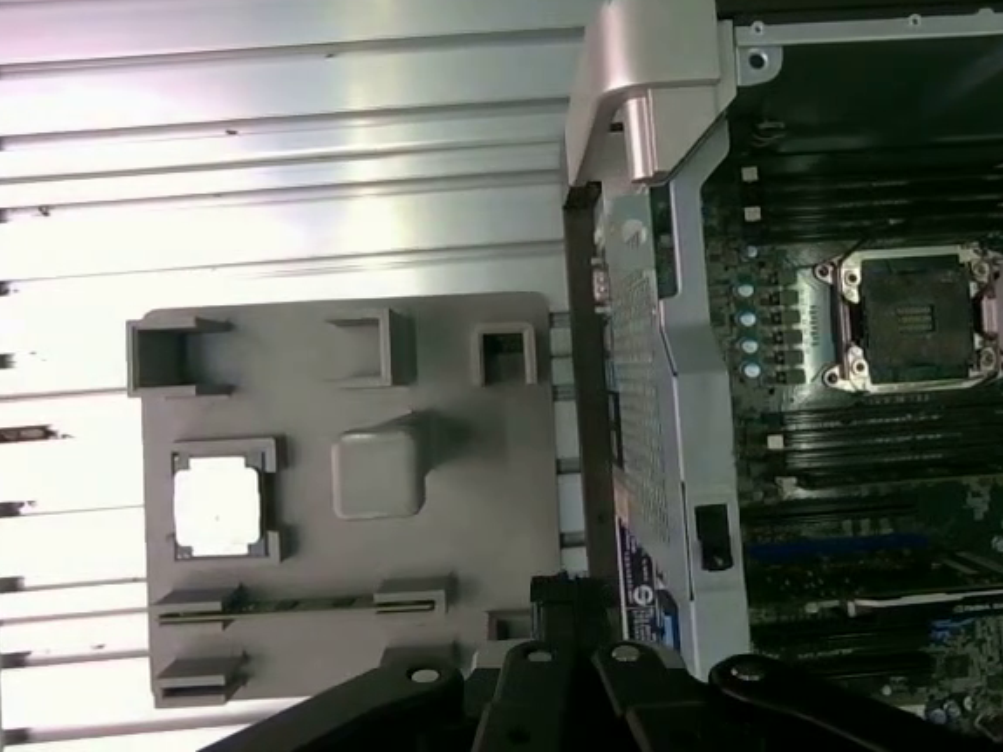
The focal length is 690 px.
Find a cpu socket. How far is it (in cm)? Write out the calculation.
Location: (923, 323)
Edges: (913, 249), (923, 390)
Size in pixels = √((923 - 913)² + (390 - 249)²) = 141 px
True size ≈ 7.5 cm
Distance = focal length · true size / size in pixels = 690 · 7.5 / 141 = 36.7 cm
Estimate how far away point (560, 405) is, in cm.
37.6
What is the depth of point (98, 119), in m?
0.375
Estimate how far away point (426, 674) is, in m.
0.109
